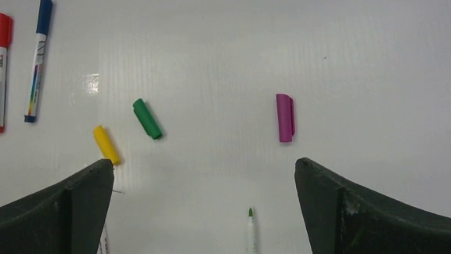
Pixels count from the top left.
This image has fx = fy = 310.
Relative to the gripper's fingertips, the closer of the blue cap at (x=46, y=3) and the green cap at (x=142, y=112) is the green cap.
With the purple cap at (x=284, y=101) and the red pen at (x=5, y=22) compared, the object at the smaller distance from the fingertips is the purple cap.
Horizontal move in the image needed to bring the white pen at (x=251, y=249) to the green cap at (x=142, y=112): left.
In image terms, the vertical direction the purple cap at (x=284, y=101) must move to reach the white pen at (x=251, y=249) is down.
